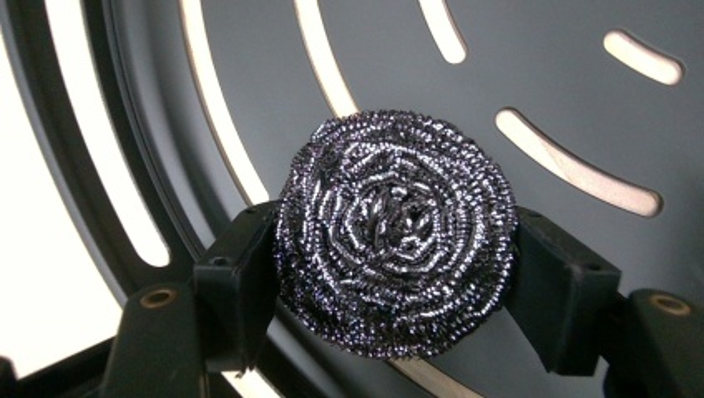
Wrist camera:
Query: How broad is the round steel scouring ball, in cm?
Result: 4.6 cm
Query: From where the camera stands, is the round steel scouring ball or the dark grey quarter-round corner rack closer?
Result: the round steel scouring ball
